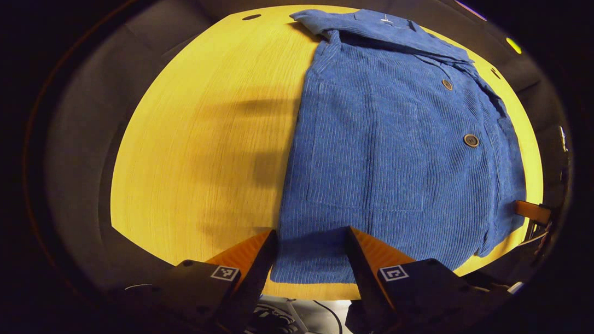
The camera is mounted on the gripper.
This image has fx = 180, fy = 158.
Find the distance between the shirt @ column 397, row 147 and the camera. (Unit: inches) 5.9 inches
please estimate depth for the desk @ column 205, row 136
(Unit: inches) 7.2 inches
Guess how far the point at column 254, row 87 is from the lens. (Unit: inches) 7.6 inches
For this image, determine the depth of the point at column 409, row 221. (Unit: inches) 5.2 inches
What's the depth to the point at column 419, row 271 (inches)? 2.3 inches
